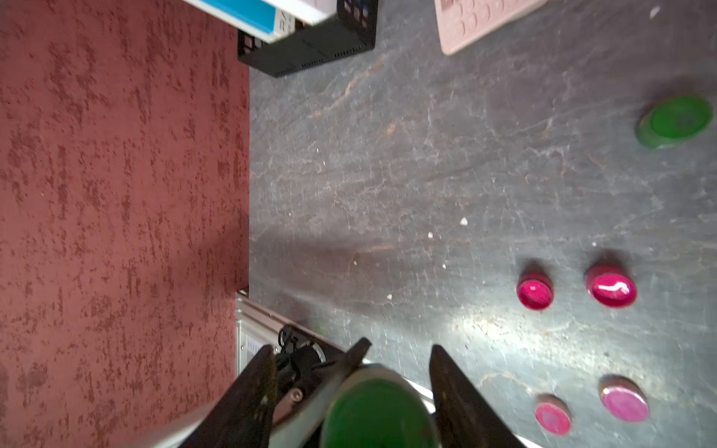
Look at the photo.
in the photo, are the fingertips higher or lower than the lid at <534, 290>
lower
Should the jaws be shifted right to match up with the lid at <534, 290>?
yes
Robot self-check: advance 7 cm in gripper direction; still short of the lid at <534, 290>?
yes
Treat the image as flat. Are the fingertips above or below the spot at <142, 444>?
above
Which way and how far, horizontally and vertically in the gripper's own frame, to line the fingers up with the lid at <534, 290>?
right 18.9 cm, then down 9.3 cm
